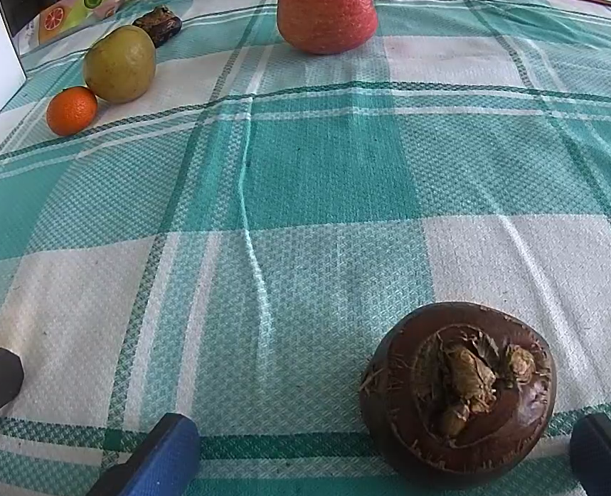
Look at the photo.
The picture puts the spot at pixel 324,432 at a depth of 4.2 inches.
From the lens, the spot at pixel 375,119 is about 7.8 inches away.
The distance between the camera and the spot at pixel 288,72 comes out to 9.6 inches.
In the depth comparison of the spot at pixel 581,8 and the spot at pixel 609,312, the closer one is the spot at pixel 609,312.
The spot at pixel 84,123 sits 9.5 inches from the camera.
